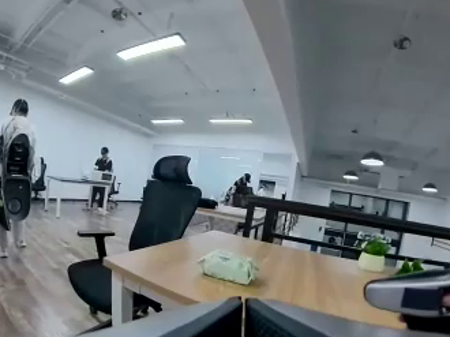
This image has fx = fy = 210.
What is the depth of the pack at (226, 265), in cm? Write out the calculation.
True size ≈ 17.3 cm
Edges: (201, 259), (257, 274)
Apparent size = sqrt((257 - 201)^2 + (274 - 259)^2) = 58 px
Depth = focal length * true size / apparent size = 210 * 17.3 / 58 = 62.6 cm
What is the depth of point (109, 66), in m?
3.856
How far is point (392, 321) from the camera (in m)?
0.423
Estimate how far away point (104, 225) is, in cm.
354.0
